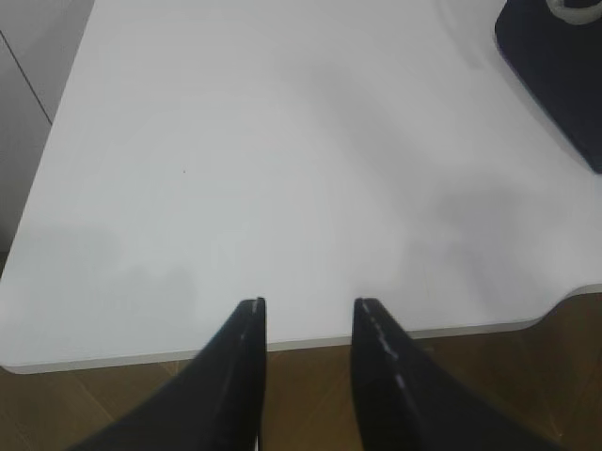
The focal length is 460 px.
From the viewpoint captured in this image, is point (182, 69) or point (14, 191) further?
point (14, 191)

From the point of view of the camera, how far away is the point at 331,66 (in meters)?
0.553

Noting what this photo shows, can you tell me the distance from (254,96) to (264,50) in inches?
3.41

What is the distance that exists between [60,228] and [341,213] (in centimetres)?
24.9

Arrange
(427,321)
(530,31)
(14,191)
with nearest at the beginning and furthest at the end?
1. (427,321)
2. (530,31)
3. (14,191)

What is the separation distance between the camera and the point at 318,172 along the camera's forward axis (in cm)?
45.1

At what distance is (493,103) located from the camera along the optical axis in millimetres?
513

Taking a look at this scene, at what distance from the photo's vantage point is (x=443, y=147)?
47.2cm

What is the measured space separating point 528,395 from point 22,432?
1178 millimetres

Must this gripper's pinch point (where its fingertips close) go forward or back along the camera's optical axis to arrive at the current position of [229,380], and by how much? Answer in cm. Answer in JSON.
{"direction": "back", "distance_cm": 4.1}

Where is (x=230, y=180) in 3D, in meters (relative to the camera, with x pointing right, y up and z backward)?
(-0.067, 0.028, -0.444)

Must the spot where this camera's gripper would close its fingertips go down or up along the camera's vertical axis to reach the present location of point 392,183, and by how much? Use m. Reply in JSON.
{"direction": "up", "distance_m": 0.061}

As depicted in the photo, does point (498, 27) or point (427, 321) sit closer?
point (427, 321)

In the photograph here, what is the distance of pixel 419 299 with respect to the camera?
0.370 m

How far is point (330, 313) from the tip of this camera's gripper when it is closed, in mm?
248

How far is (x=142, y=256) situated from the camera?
1.289 ft

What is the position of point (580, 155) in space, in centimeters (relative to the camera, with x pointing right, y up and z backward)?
(28.2, 5.5, -47.0)

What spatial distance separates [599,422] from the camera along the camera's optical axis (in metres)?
1.092

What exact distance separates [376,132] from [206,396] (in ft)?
1.429

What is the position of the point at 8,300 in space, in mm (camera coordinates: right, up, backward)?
(-231, -71, -368)

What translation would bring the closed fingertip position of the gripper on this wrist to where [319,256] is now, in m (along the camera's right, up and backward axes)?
(0.013, -0.004, -0.273)

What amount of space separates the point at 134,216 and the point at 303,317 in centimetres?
18.0

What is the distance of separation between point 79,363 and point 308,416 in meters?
0.866

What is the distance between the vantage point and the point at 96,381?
1099mm

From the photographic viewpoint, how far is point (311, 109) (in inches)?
19.93

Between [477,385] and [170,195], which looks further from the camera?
[477,385]

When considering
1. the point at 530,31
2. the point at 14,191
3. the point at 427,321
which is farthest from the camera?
the point at 14,191
